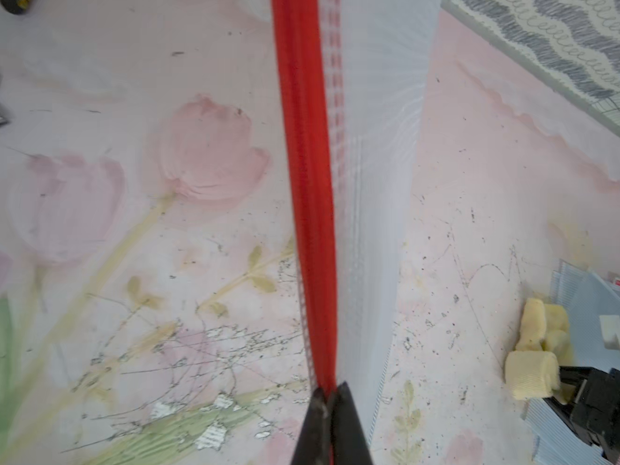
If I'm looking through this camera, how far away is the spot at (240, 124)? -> 35.0 centimetres
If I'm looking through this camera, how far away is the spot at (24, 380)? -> 28.4 centimetres
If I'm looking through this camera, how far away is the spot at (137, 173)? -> 32.0 centimetres
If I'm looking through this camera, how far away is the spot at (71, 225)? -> 30.3 centimetres
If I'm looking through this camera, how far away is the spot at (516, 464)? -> 39.0 centimetres
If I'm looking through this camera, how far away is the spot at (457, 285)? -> 39.6 centimetres
